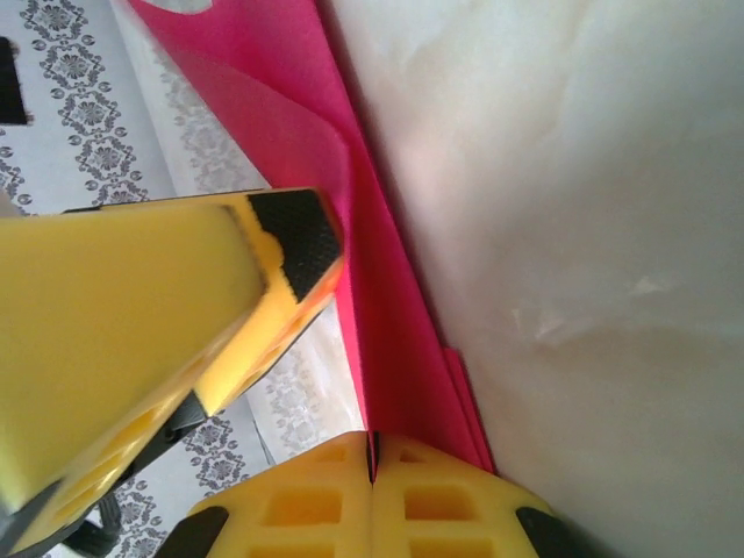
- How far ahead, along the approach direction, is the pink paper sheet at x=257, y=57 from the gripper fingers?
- 40 mm.
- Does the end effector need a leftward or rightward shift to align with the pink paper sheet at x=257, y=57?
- Left.
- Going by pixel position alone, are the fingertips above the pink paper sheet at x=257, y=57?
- No.
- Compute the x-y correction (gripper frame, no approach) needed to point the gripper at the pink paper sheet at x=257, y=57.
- Left 25 mm, up 74 mm.
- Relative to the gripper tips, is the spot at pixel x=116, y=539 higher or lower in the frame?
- Lower.
